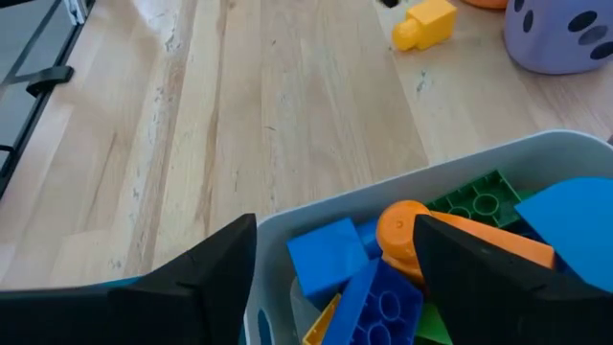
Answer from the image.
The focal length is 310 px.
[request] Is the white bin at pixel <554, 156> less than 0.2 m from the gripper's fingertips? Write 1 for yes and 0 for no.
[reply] 1
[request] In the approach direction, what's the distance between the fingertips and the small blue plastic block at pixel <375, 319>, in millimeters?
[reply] 6 mm.
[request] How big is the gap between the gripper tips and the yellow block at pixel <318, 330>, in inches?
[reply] 2.9 in.
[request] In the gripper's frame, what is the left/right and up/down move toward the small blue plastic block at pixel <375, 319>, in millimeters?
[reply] Right 18 mm, then down 48 mm.
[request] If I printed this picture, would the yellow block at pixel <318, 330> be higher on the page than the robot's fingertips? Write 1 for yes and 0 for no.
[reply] 0.
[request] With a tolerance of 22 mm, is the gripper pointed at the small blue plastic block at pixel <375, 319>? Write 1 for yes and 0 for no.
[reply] 0
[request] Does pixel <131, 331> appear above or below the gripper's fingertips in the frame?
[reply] Below.
